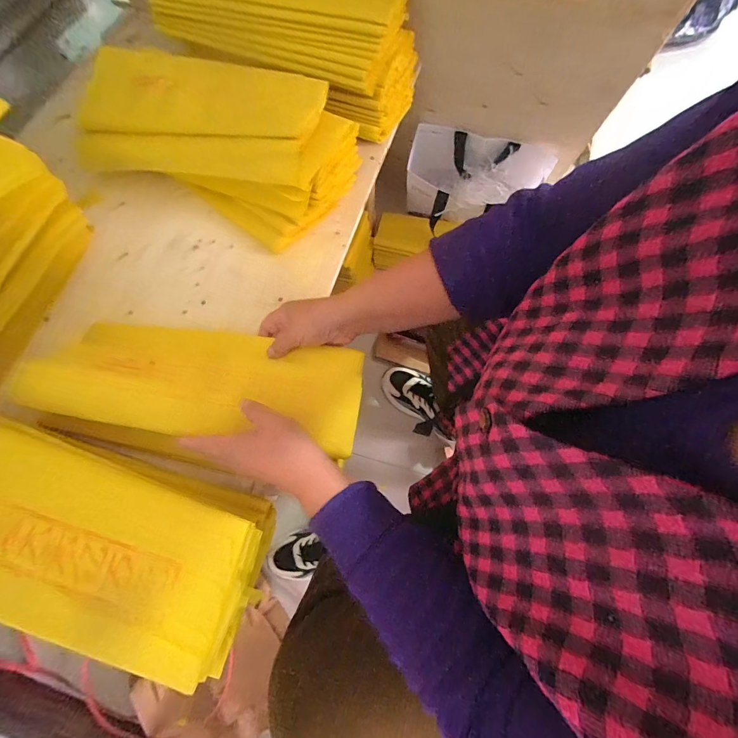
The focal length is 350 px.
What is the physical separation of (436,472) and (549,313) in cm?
22.6

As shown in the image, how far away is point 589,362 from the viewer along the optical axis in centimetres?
19.6

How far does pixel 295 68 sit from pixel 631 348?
625 millimetres

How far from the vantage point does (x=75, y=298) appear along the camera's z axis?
0.519 m

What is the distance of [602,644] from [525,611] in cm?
4.0

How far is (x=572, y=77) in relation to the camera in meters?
0.636

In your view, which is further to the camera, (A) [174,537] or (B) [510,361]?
(A) [174,537]

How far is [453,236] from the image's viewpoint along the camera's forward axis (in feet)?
1.135

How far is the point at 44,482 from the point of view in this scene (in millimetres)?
326

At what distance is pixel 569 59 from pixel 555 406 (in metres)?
0.739

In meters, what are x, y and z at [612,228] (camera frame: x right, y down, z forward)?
(0.135, -0.078, 0.196)

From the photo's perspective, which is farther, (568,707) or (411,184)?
(411,184)

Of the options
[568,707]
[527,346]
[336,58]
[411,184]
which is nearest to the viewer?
[568,707]

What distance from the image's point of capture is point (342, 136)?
0.523 m

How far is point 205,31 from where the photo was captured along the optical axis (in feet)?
1.819

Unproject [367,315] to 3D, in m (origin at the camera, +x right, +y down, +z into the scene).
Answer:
(-0.002, -0.058, 0.380)

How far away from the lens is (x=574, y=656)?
152 millimetres

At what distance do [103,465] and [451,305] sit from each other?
371 millimetres

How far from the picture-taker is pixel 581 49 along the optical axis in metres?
0.588

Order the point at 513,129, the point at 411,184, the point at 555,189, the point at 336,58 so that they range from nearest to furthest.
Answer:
the point at 555,189
the point at 336,58
the point at 513,129
the point at 411,184

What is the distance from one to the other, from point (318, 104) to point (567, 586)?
1.988 feet

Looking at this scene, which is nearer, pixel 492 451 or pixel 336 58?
pixel 492 451

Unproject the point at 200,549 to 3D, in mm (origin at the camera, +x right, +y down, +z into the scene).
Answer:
(-143, 153, 298)
